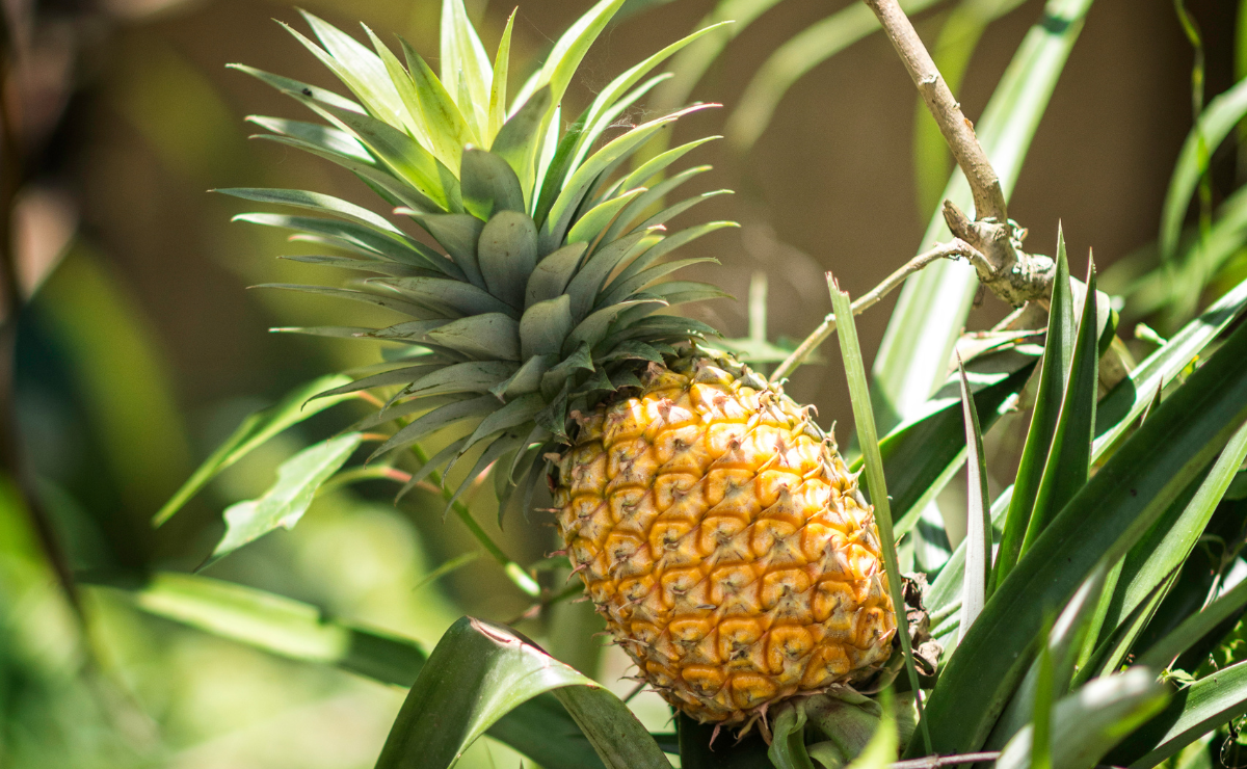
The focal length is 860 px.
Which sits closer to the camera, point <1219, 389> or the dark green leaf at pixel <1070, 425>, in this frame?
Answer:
Point <1219, 389>, it seems.
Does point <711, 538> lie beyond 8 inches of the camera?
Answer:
yes
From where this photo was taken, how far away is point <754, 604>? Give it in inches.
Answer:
Point <754, 604> sits about 15.5 inches away.
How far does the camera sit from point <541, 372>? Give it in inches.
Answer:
Looks like 17.5 inches.
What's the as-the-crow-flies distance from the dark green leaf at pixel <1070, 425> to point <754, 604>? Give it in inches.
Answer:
About 6.3 inches.
